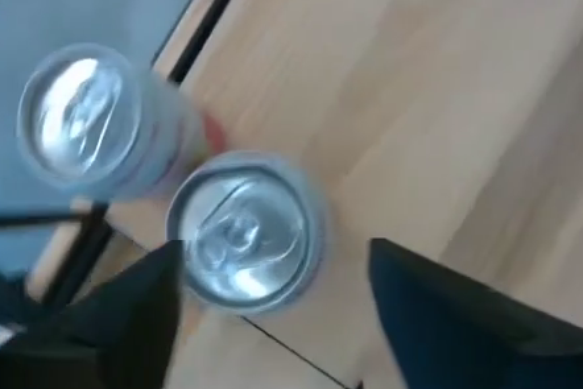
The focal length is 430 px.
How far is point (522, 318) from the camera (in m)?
0.065
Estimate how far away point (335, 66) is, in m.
0.266
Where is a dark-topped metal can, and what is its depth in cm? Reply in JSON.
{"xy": [116, 136], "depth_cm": 15.9}
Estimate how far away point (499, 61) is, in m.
0.247
